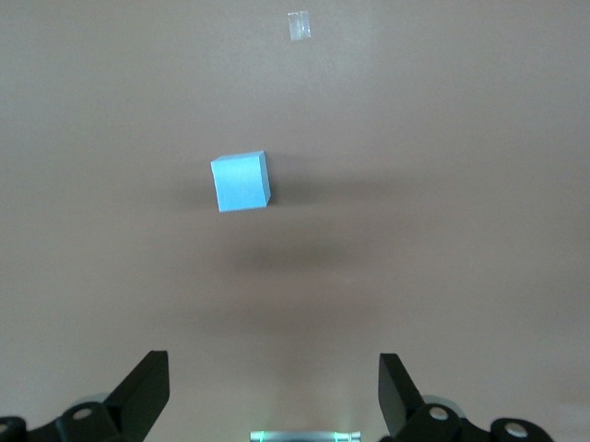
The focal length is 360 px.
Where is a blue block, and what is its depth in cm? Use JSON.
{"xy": [241, 175], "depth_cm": 42.1}
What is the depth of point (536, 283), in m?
0.53
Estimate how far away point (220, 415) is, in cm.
60.8
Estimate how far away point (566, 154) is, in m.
0.47
